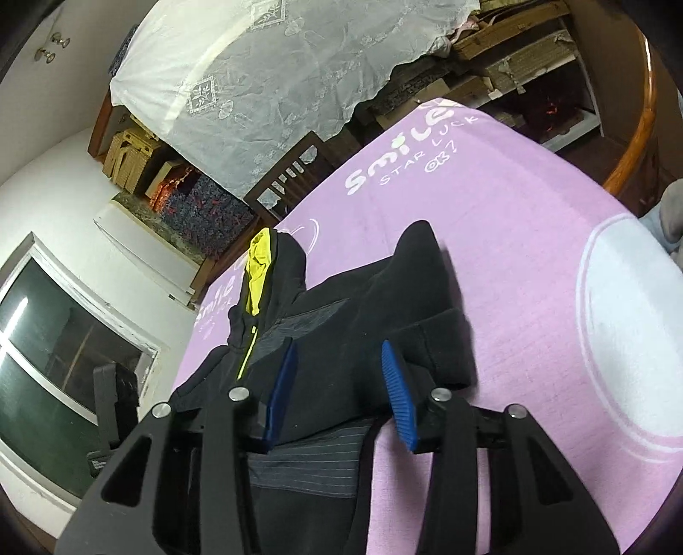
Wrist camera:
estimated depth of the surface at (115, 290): 106.9 cm
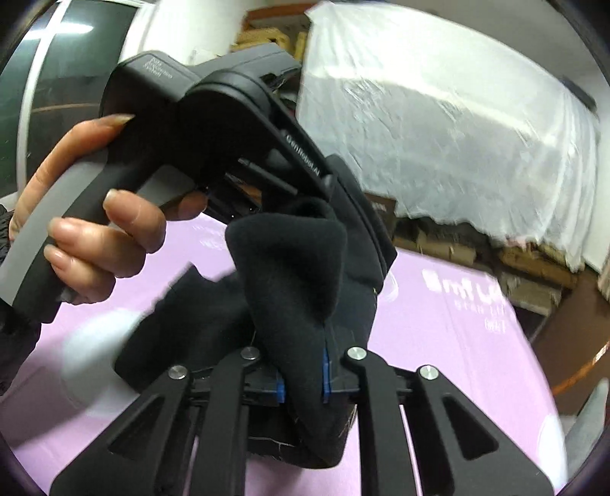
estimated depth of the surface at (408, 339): 29.2 cm
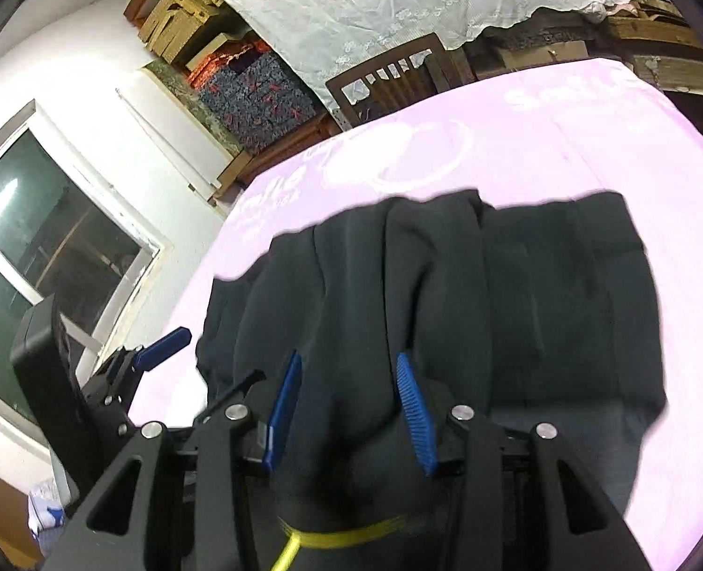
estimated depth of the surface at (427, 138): 35.5 cm
